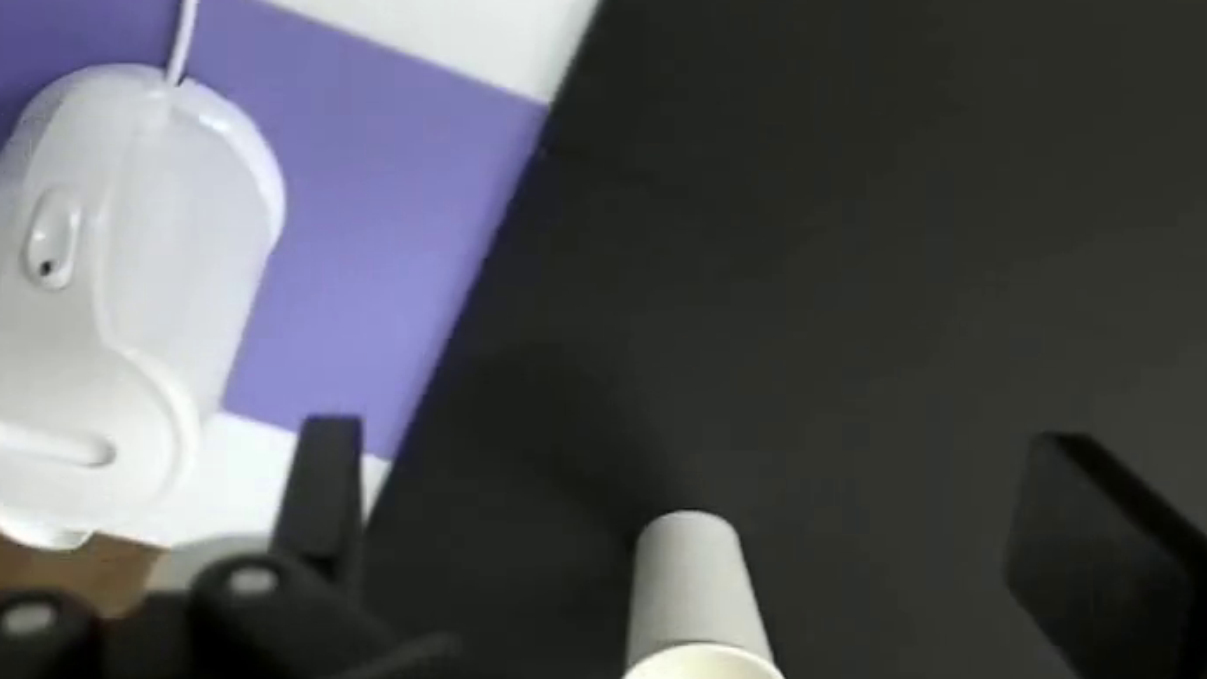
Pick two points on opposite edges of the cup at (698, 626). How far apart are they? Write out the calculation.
Actual size: about 7.8 cm
Edges: (623, 652), (758, 607)
Apparent size = sqrt((758 - 623)^2 + (652 - 607)^2) = 142 px
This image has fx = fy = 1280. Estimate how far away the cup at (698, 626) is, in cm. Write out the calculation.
Depth = focal length * actual size / apparent size = 1280 * 7.8 / 142 = 70.3 cm
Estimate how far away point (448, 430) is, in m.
0.731
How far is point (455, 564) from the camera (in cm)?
80.8
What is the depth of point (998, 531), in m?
0.755
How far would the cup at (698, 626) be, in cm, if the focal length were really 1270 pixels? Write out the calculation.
Depth = focal length * actual size / apparent size = 1270 * 7.8 / 142 = 69.8 cm
